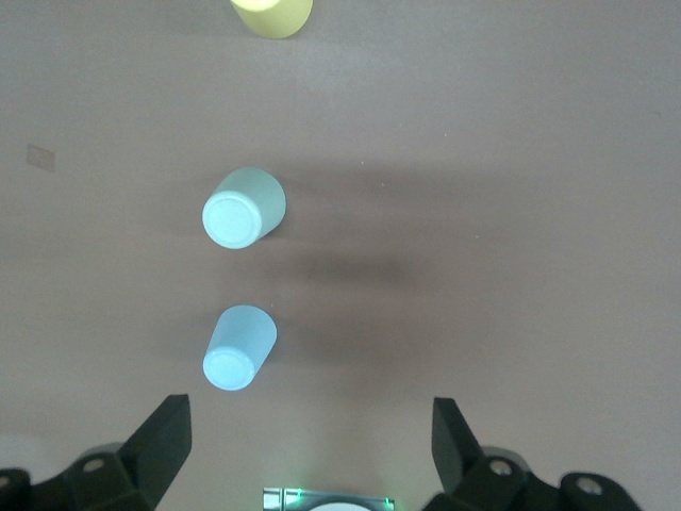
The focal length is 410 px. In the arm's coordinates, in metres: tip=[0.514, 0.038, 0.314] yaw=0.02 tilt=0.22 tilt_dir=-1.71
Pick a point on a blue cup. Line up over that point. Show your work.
Blue cup: pixel (245, 334)
Spot straight below the gripper: (340, 217)
Offset right in the picture ≈ -0.106 m
Offset up in the picture ≈ -0.123 m
Picture right, in the arm's axes = (cos(yaw), sin(yaw)) = (cos(0.02), sin(0.02)) = (1.000, 0.020)
Picture up, in the arm's axes = (-sin(yaw), cos(yaw)) = (-0.020, 1.000)
Move = offset right × picture right + offset up × picture up = -0.106 × (1.000, 0.020) + (-0.123) × (-0.020, 1.000) = (-0.104, -0.125) m
Goal = tip + move = (0.514, 0.038) + (-0.104, -0.125) = (0.410, -0.087) m
Distance to move = √((-0.104)² + (-0.125)²) = 0.163 m
Lined up before the move (within 0.02 m)? 0.163 ≥ 0.02, so no
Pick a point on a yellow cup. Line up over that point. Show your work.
Yellow cup: pixel (270, 18)
Spot straight below the gripper: (340, 217)
Offset right in the picture ≈ -0.054 m
Offset up in the picture ≈ 0.188 m
Picture right, in the arm's axes = (cos(yaw), sin(yaw)) = (cos(0.02), sin(0.02)) = (1.000, 0.020)
Picture up, in the arm's axes = (-sin(yaw), cos(yaw)) = (-0.020, 1.000)
Move = offset right × picture right + offset up × picture up = -0.054 × (1.000, 0.020) + 0.188 × (-0.020, 1.000) = (-0.058, 0.187) m
Goal = tip + move = (0.514, 0.038) + (-0.058, 0.187) = (0.456, 0.225) m
Distance to move = √((-0.058)² + 0.187²) = 0.196 m
Lined up before the move (within 0.02 m)? 0.196 ≥ 0.02, so no
